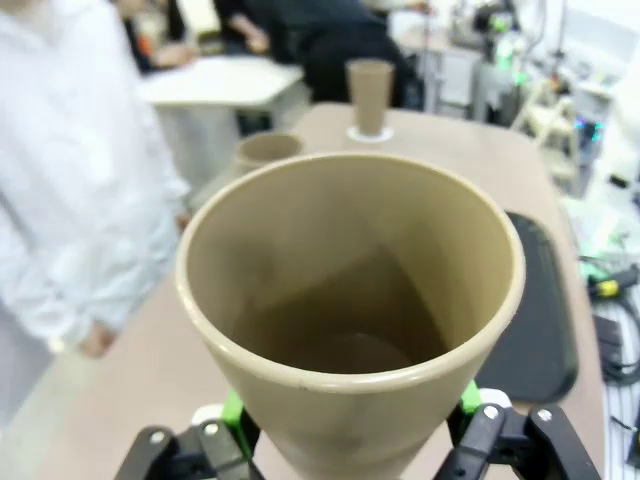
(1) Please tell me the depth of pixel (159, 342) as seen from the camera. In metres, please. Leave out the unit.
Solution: 0.398
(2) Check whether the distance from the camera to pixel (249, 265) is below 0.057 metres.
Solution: Nope.
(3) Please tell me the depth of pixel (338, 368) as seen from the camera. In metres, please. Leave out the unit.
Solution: 0.150
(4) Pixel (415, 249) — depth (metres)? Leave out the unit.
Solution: 0.121
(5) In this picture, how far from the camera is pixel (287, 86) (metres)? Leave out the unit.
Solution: 1.115
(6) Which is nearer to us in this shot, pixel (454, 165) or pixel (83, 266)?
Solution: pixel (83, 266)
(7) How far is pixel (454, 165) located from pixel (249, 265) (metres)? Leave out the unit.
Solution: 0.665
